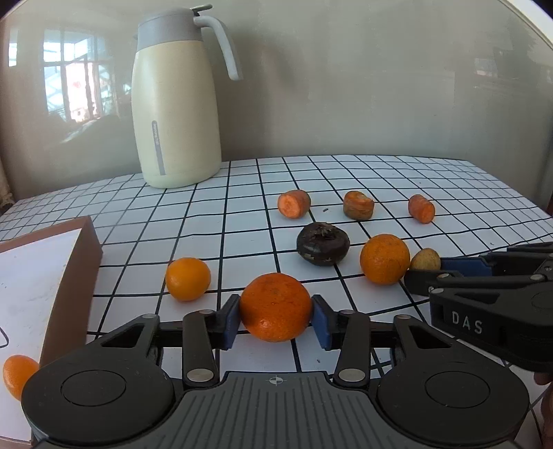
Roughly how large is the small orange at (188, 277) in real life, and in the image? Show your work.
Actual span ≈ 3.1 cm
Edges: (188, 257), (188, 301)
Span in pixels = 301 - 257 = 44 px
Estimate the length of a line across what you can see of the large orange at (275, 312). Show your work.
Actual span ≈ 3.7 cm
Edges: (269, 273), (281, 341)
Span in pixels = sqrt((281 - 269)^2 + (341 - 273)^2) = 69 px
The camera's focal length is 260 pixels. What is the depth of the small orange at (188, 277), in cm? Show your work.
Depth = focal length * actual span / span in pixels = 260 * 3.1 / 44 = 18.3 cm
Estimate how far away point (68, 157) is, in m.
0.417
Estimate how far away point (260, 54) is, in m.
0.380
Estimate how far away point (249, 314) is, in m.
0.128
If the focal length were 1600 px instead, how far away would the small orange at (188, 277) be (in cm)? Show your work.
Depth = focal length * actual span / span in pixels = 1600 * 3.1 / 44 = 112.7 cm
